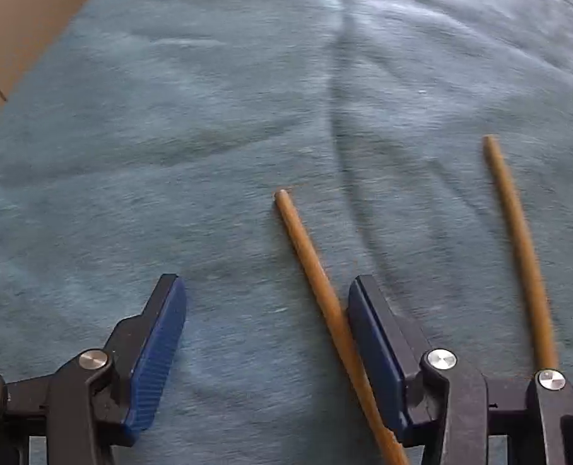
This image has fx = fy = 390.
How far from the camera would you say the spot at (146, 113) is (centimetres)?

I'd estimate 14.8 cm.

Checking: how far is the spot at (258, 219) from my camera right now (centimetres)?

About 13.7 cm from the camera.

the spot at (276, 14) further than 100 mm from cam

yes

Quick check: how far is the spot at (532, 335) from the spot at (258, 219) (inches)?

roughly 4.7 in

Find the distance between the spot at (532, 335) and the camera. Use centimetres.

I'd say 12.9 cm.

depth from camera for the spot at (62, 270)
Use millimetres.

124 mm.

